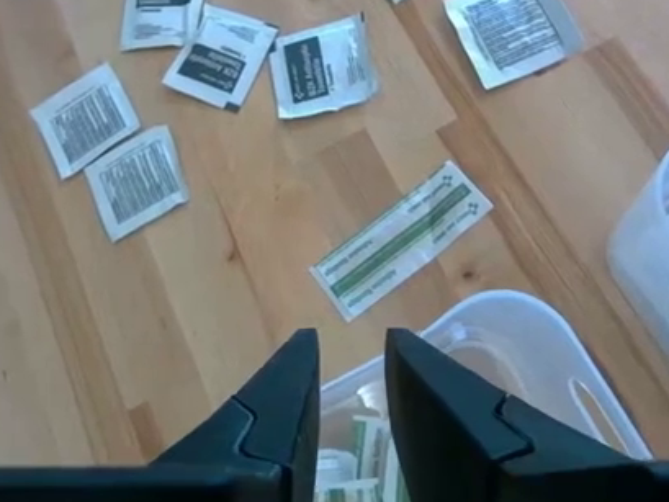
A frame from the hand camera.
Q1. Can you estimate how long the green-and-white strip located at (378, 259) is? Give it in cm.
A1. 9.0 cm

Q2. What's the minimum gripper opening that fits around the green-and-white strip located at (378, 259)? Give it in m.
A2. 0.033 m

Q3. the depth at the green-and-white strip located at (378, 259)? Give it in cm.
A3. 26.5 cm

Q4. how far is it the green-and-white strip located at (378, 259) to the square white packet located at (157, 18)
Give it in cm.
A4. 20.0 cm

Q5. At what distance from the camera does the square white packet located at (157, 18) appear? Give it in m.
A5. 0.319 m

